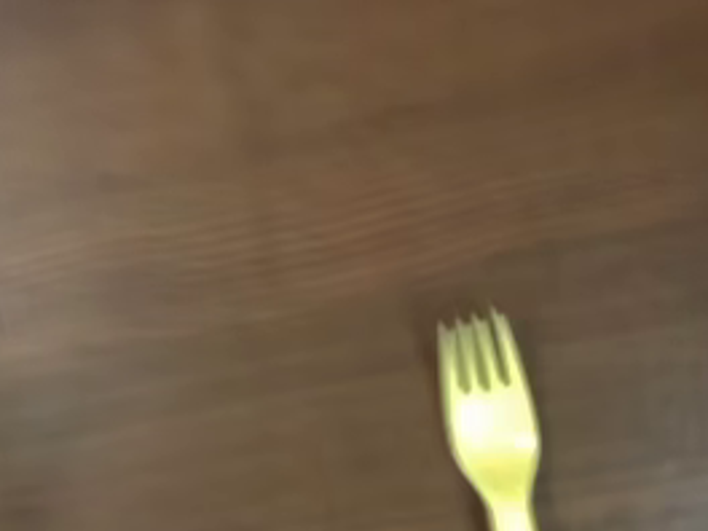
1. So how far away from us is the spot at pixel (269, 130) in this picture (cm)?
27.0 centimeters
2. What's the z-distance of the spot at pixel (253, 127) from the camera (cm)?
27.0 centimeters
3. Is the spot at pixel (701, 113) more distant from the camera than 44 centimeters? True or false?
false
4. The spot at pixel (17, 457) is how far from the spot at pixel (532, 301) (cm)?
17.3 centimeters
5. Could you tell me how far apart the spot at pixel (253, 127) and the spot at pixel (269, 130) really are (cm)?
0.5 centimeters
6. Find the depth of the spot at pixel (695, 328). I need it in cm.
27.2 centimeters
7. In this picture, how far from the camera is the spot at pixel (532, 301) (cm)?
27.2 centimeters
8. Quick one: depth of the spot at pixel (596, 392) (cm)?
27.3 centimeters
